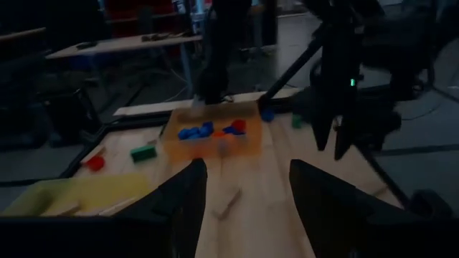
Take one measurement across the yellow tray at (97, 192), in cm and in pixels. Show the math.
True size ≈ 26.2 cm
Opposite edges: (14, 201), (151, 187)
Apparent size = √((151 - 14)² + (201 - 187)²) = 138 px
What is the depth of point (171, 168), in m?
0.582
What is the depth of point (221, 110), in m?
0.720
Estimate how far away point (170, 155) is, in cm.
59.3
